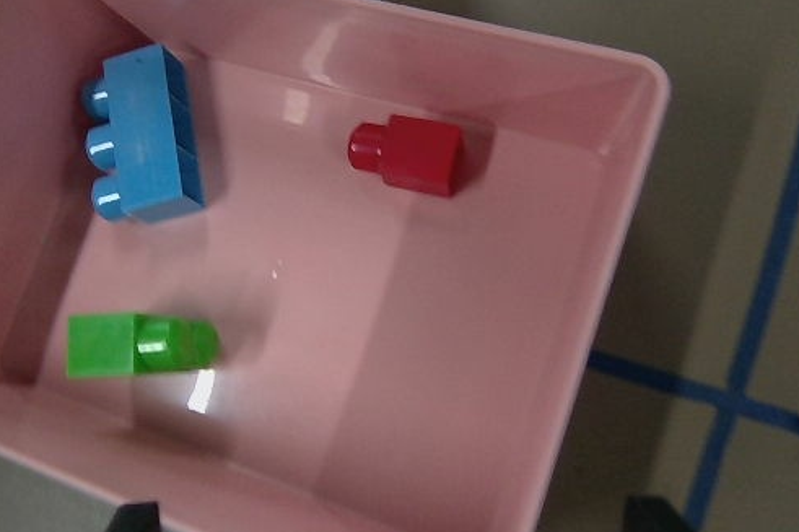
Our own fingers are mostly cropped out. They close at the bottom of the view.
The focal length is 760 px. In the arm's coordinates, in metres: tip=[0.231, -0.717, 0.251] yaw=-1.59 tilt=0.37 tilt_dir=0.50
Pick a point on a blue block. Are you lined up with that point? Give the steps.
Blue block: at (145, 139)
Going straight down, the gripper lands at: (448, 448)
Offset right in the picture ≈ -0.158 m
Offset up in the picture ≈ 0.173 m
Picture right, in the arm's axes = (cos(yaw), sin(yaw)) = (cos(-1.59), sin(-1.59)) = (-0.019, -1.000)
Picture up, in the arm's axes = (-sin(yaw), cos(yaw)) = (1.000, -0.019)
Move = offset right · picture right + offset up · picture up = -0.158 · (-0.019, -1.000) + 0.173 · (1.000, -0.019) = (0.176, 0.155) m
Goal = tip + move = (0.231, -0.717) + (0.176, 0.155) = (0.407, -0.562) m
Distance to move = √(0.176² + 0.155²) = 0.235 m
Lined up (within 0.02 m)? 0.235 ≥ 0.02, so no
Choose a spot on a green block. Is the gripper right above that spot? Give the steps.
Green block: at (109, 345)
Going straight down, the gripper lands at: (448, 448)
Offset right in the picture ≈ -0.165 m
Offset up in the picture ≈ 0.056 m
Picture right, in the arm's axes = (cos(yaw), sin(yaw)) = (cos(-1.59), sin(-1.59)) = (-0.019, -1.000)
Picture up, in the arm's axes = (-sin(yaw), cos(yaw)) = (1.000, -0.019)
Move = offset right · picture right + offset up · picture up = -0.165 · (-0.019, -1.000) + 0.056 · (1.000, -0.019) = (0.059, 0.164) m
Goal = tip + move = (0.231, -0.717) + (0.059, 0.164) = (0.290, -0.553) m
Distance to move = √(0.059² + 0.164²) = 0.174 m
Lined up (within 0.02 m)? 0.174 ≥ 0.02, so no
